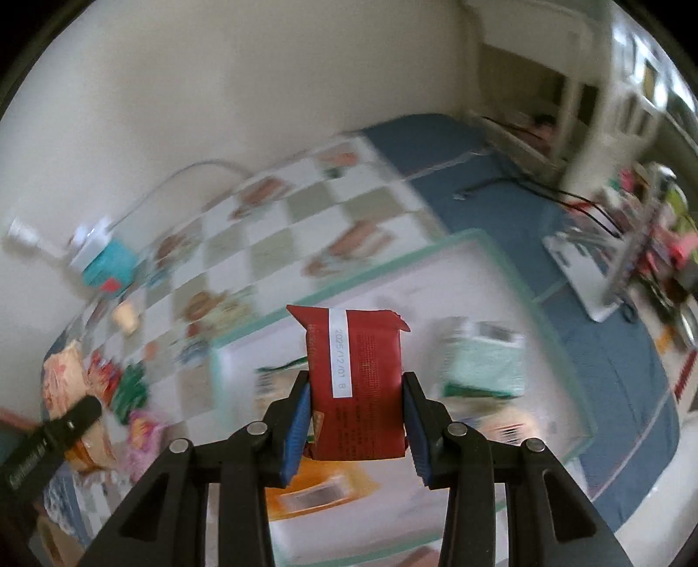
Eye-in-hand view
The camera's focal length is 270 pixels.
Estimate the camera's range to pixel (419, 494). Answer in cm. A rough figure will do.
I'd say 18 centimeters.
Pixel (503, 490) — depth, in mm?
I'd estimate 156 millimeters.
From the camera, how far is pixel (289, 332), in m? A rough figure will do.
It's roughly 0.26 meters from the lens.
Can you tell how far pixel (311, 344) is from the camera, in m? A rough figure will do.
Pixel (311, 344) sits about 0.11 meters away.
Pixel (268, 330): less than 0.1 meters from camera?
No
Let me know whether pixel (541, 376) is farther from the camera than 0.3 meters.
No
